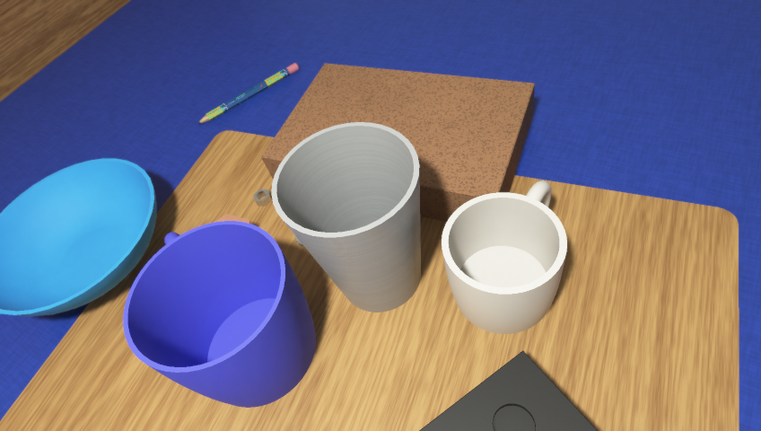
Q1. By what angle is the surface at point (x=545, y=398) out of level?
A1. ~0 degrees.

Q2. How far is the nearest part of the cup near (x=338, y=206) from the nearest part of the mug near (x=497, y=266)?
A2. ~1.4 cm.

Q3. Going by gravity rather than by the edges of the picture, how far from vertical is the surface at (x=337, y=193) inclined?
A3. ~7 degrees.

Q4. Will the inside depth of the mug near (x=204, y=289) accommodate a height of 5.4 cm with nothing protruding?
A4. Yep.

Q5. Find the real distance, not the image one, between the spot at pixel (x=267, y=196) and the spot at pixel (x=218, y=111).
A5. ~14.3 cm.

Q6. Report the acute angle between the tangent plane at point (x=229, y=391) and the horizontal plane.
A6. ~86 degrees.

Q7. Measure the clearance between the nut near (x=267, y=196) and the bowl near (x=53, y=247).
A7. ~7.5 cm.

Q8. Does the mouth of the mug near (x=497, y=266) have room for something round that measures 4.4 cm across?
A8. Yep.

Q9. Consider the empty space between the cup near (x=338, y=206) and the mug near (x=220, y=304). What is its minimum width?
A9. ~1.1 cm.

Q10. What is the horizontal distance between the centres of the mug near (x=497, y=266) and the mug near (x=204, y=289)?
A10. ~16.8 cm.

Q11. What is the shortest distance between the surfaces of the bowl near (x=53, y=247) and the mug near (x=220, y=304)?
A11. ~3.9 cm.

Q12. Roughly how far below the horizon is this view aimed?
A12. ~51 degrees.

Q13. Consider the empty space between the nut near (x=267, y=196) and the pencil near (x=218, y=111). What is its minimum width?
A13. ~12.9 cm.

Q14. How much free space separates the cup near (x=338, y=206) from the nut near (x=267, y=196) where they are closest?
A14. ~9.4 cm.

